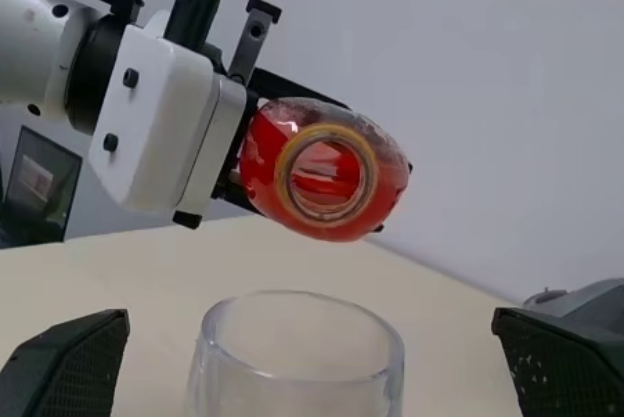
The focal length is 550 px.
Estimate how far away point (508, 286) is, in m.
0.656
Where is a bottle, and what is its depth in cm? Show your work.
Pixel: (324, 171)
Edge pixels: (245, 138), (397, 202)
Apparent size = √((397 - 245)² + (202 - 138)²) = 165 px
True size ≈ 5.6 cm
Depth = focal length × true size / apparent size = 550 × 5.6 / 165 = 18.7 cm
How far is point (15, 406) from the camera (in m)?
0.065
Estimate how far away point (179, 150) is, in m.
0.180
